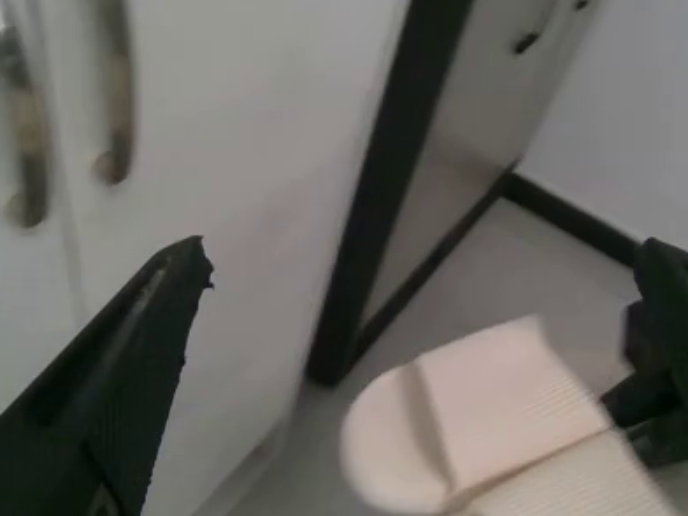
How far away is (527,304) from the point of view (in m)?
1.32

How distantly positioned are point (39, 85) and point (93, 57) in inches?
1.07

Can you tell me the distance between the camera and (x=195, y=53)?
0.29 meters

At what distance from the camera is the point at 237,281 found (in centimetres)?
41.5

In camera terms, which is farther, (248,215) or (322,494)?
(322,494)

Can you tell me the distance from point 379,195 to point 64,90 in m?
0.47

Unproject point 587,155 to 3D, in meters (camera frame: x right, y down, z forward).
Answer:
(0.599, -0.254, 1.385)

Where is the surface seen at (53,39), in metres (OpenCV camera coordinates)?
(-0.108, -0.081, 0.220)

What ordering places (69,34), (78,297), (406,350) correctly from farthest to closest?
1. (406,350)
2. (78,297)
3. (69,34)

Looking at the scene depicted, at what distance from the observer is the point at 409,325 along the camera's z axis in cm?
118.3

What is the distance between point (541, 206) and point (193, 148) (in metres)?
1.36

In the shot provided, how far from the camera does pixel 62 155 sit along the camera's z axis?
242 mm

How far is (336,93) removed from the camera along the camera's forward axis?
0.44m

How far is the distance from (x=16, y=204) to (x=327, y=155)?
0.880ft

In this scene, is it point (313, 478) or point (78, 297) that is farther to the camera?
point (313, 478)

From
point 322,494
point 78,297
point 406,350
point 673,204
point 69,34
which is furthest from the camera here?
point 673,204

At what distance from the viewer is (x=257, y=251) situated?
42.4cm

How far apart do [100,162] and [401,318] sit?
3.182ft

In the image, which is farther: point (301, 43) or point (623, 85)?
point (623, 85)

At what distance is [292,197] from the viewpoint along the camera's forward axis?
441 millimetres

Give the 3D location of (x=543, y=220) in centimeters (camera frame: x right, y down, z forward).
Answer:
(55.0, -10.4, 155.9)

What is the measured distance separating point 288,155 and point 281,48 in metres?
0.08

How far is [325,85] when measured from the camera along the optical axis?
1.379ft
